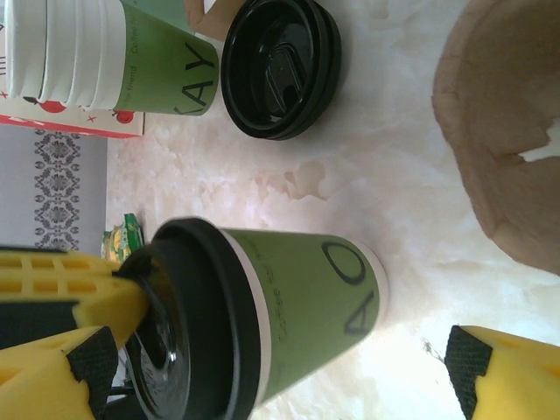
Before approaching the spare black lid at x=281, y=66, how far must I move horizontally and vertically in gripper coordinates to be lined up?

Right 1 mm and up 62 mm.

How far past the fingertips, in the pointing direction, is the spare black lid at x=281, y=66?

176 mm.

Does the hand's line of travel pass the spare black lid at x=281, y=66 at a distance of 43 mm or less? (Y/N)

N.

